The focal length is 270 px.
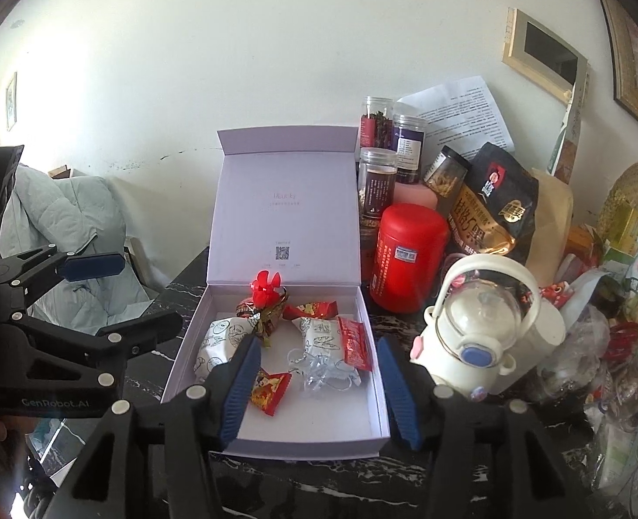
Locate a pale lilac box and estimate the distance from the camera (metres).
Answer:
[312, 430], 0.249 metres

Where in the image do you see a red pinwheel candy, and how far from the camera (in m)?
(267, 290), 0.341 m

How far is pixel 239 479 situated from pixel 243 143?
1.527 feet

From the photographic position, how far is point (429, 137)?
43.4cm

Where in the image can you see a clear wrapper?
(321, 365)

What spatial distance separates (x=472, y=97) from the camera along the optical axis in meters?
0.377

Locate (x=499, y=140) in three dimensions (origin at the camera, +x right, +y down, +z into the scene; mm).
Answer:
(337, -227, 384)

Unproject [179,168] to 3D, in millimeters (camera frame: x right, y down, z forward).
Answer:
(-374, -248, 622)

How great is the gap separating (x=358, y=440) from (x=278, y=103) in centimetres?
58.3

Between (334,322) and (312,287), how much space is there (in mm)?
62

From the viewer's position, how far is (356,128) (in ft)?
1.255

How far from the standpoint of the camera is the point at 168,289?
0.444 metres

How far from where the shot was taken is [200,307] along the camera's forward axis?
0.335m

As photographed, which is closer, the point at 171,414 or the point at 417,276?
the point at 171,414

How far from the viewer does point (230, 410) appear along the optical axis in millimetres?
76

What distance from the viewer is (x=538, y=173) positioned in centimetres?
28.8

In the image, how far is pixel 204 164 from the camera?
60.3 cm

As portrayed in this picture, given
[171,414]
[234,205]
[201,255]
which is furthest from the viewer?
[201,255]

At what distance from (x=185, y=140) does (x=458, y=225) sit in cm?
64.3

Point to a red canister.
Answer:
(408, 260)

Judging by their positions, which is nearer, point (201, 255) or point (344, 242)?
point (344, 242)

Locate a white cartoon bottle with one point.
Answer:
(483, 330)
